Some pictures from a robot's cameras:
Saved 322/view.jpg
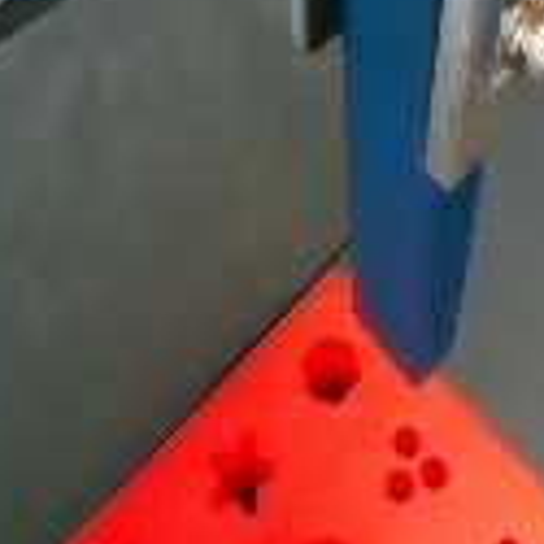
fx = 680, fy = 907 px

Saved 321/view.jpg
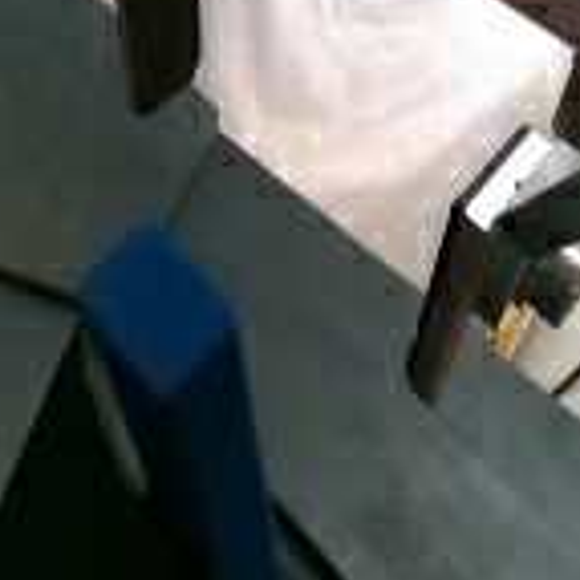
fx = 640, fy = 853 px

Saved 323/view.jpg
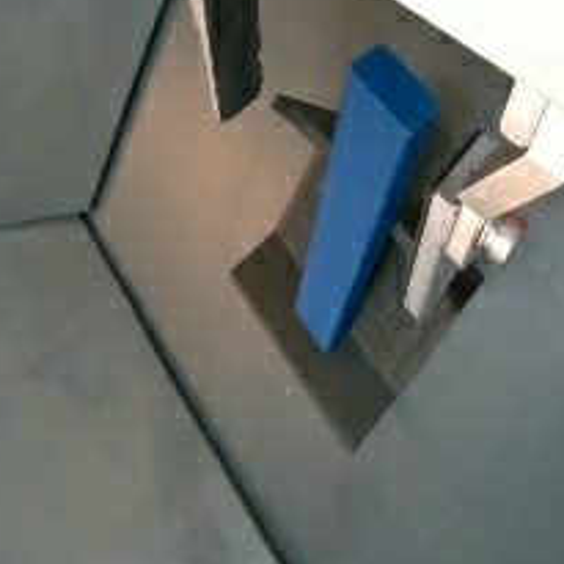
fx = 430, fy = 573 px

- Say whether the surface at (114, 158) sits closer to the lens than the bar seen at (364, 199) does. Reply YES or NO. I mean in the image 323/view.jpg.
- NO
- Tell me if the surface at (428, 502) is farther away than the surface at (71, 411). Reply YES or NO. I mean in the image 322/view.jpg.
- NO
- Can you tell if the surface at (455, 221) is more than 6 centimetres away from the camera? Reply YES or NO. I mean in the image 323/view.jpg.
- YES
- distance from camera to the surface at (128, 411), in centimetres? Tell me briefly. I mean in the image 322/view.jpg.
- Roughly 44.5 centimetres.
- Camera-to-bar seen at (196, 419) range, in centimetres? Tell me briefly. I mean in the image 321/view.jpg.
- Close to 12.3 centimetres.
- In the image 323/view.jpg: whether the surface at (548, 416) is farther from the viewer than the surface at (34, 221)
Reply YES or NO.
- NO
